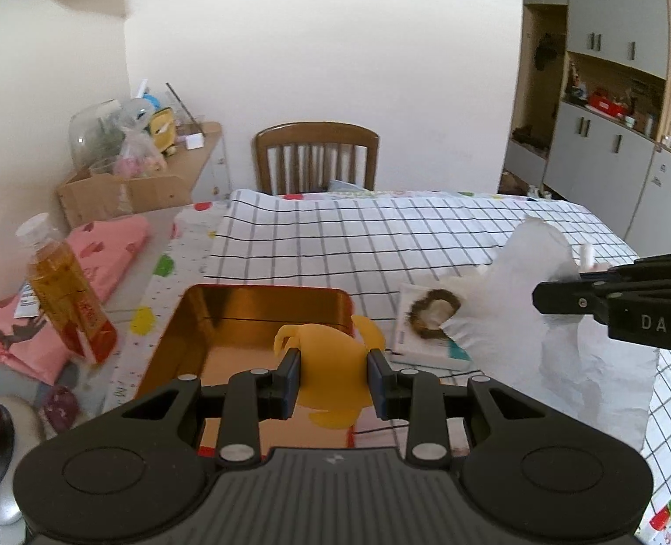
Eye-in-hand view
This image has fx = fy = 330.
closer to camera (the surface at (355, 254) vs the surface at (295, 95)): surface at (355, 254)
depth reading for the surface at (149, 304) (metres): 0.408
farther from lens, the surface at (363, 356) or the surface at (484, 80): surface at (484, 80)
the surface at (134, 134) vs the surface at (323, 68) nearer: surface at (134, 134)
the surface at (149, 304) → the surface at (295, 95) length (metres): 1.021
